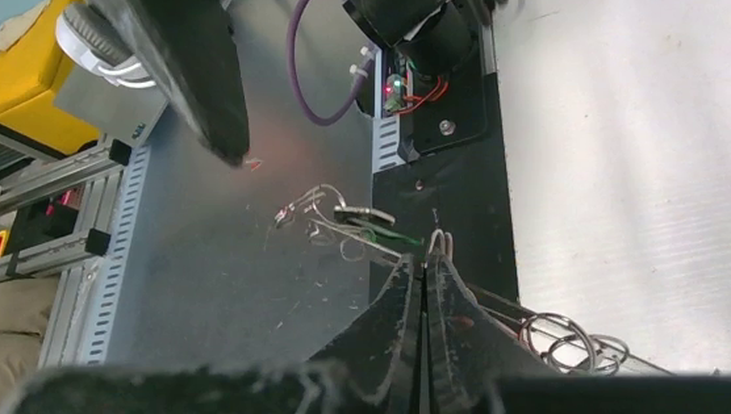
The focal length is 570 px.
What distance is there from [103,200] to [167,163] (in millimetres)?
113

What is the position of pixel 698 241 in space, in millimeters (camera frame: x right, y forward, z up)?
(216, 344, -22)

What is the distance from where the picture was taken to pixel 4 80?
224.5cm

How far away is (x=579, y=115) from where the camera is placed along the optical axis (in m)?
0.427

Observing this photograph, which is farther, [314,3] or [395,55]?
[314,3]

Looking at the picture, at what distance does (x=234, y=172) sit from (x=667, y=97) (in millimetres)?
437

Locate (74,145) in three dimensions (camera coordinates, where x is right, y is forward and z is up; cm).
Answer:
(-116.8, 243.3, 25.2)

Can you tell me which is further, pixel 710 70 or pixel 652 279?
pixel 710 70

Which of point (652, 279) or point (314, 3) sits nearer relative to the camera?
point (652, 279)

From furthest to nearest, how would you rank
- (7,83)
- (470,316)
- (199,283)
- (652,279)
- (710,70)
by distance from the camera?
(7,83), (199,283), (710,70), (652,279), (470,316)

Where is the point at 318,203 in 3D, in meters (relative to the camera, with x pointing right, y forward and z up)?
(-0.042, 0.546, 0.004)

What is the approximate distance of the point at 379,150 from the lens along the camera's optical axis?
1.734 ft

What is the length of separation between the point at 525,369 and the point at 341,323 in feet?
1.356

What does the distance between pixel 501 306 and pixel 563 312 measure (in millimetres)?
45

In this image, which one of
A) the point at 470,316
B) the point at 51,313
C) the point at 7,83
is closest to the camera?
the point at 470,316

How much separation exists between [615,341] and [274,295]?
11.99 inches

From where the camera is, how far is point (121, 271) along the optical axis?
26.74 inches

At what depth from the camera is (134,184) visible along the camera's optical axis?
2.405ft

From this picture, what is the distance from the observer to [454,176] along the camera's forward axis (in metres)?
0.469

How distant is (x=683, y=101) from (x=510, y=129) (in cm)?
13.2

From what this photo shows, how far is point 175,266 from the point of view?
0.628 m

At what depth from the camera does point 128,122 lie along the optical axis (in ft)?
2.472

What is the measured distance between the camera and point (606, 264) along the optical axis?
372 mm
